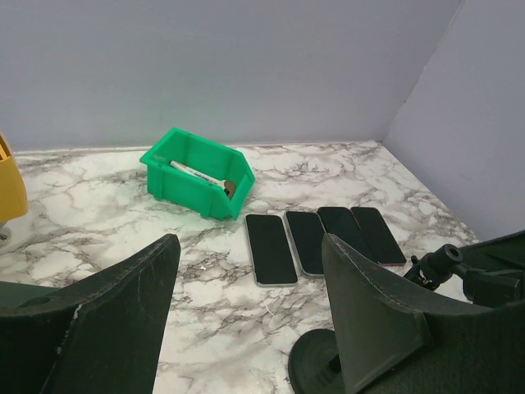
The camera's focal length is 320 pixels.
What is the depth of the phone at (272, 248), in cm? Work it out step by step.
Real size ≈ 6.7 cm
Edges: (251, 253), (288, 246)
Apparent size = √((288 − 251)² + (253 − 246)²) = 38 px
Depth = focal length × real size ÷ apparent size = 320 × 6.7 ÷ 38 = 56.4 cm
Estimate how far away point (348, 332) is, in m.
0.11
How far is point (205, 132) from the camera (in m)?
0.72
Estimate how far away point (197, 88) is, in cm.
63.6
